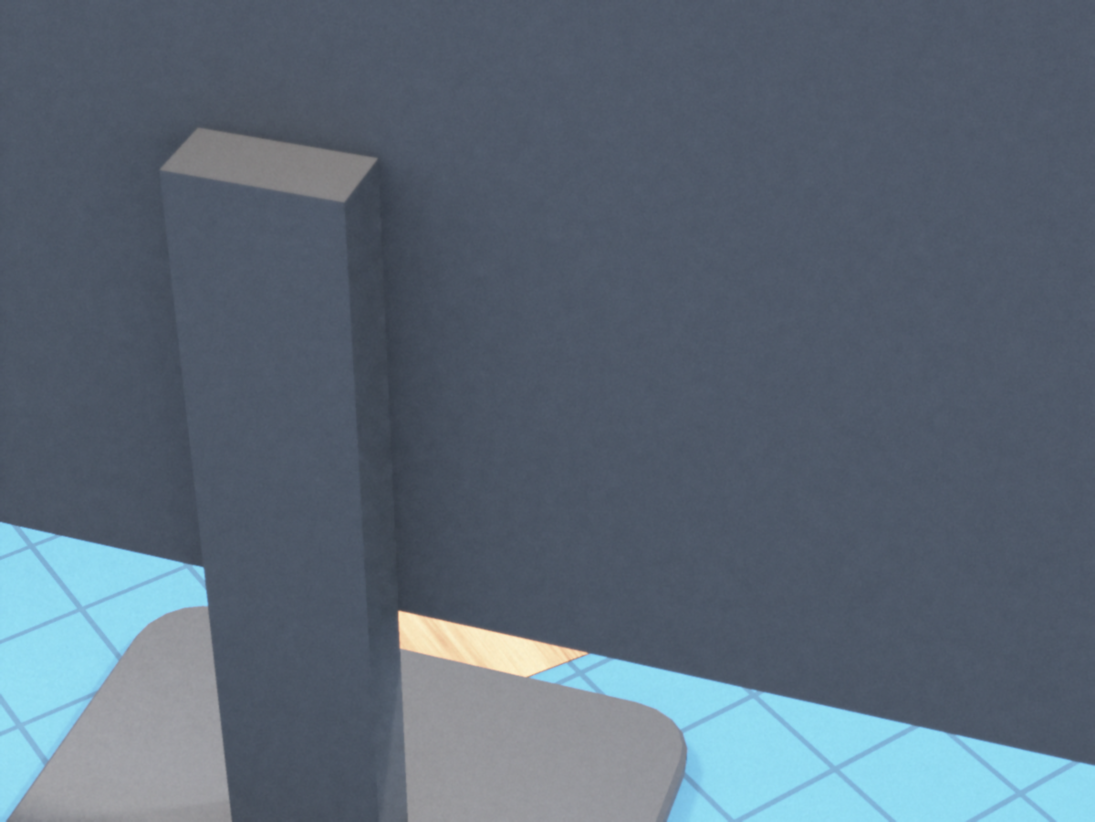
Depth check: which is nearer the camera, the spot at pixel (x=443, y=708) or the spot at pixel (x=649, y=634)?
spot at pixel (x=649, y=634)
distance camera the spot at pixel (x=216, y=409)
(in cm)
67.2
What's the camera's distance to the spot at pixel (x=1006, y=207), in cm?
58.2
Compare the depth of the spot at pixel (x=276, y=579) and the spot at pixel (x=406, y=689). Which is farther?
spot at pixel (x=406, y=689)
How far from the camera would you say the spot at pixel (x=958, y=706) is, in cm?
68.2
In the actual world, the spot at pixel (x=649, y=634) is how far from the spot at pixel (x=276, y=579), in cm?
11.7
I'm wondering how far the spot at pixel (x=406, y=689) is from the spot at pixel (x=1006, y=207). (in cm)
35.5
